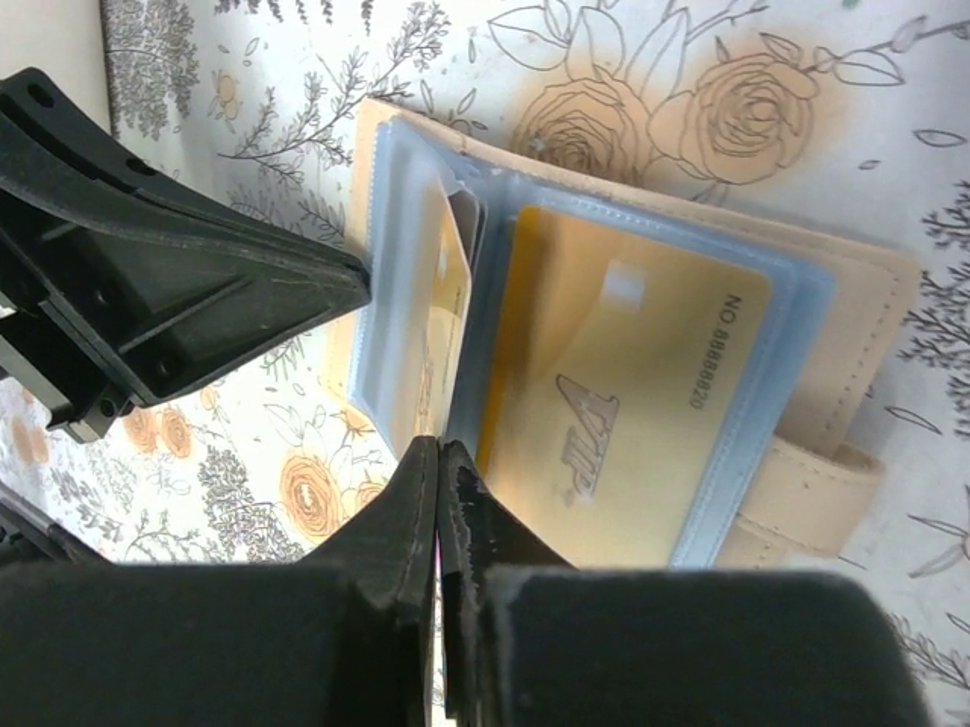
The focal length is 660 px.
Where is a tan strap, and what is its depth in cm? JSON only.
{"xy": [810, 492], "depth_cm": 13.2}
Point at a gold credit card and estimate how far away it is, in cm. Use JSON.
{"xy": [632, 317], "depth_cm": 13.2}
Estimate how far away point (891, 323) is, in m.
0.127
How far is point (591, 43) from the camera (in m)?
0.155
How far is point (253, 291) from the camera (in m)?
0.203
